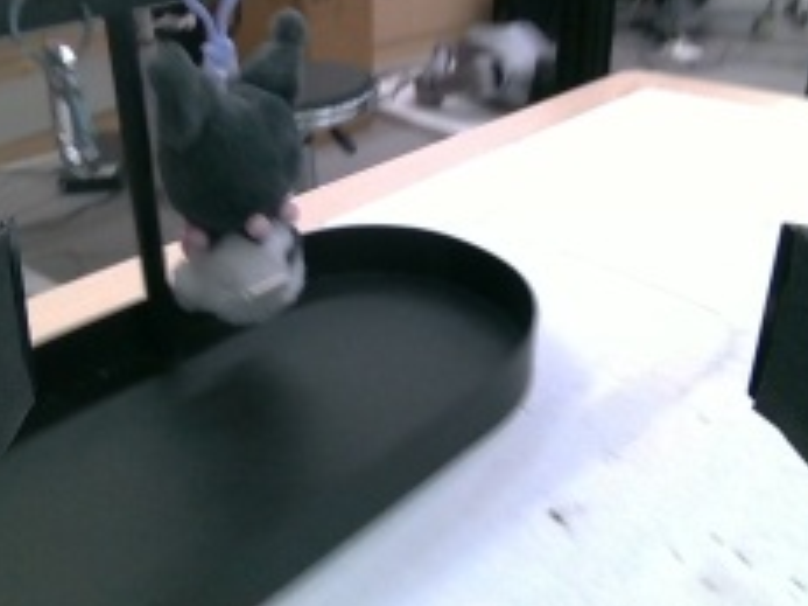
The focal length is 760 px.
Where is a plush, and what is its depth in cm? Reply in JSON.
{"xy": [229, 145], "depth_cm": 29.9}
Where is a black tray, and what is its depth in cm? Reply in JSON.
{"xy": [194, 471], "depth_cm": 30.1}
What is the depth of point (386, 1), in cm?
320.7
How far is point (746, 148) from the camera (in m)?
0.569
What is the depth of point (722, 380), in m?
0.332
